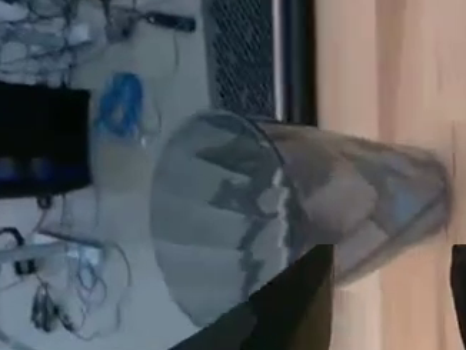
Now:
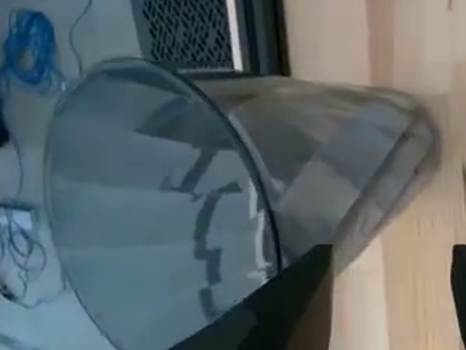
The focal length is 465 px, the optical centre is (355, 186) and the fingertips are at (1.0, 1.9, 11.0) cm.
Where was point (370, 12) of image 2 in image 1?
[381, 84]
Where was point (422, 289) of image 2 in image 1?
[412, 327]
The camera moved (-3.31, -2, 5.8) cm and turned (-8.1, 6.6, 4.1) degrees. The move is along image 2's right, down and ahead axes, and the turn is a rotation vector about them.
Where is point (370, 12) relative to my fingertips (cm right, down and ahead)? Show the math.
Match in image 1: (381, 84)
Lens distortion: small
Corrected for the turn = (381, 84) rotated by (8.1, -6.6, -4.1) degrees = (317, 12)
Disparity in x = 317 − 370 = -53 px
Pixels from centre = 317 − 355 = -38 px
Depth = (focal length × move right − pixels from centre × move ahead) / disparity = (465 × (-3.31) − (-38) × 5.8) / (-53) = (-1539.15 − (-220.4)) / (-53) = -1318.75 / (-53) = 24.9 cm
Right of the camera = (x − centre x) × depth / focal length = (370 − 355) × 24.9 / 465 = 0.8 cm
Down from the camera = (y − centre y) × depth / focal length = (12 − 186) × 24.9 / 465 = -9.3 cm
Offset = (right, down, depth) − fingertips = (0.8, -9.3, 24.9) − (1.0, 1.9, 11.0) = (-0.2, -11.2, 13.9) cm
If I closed now, would that point be between the fingertips? no
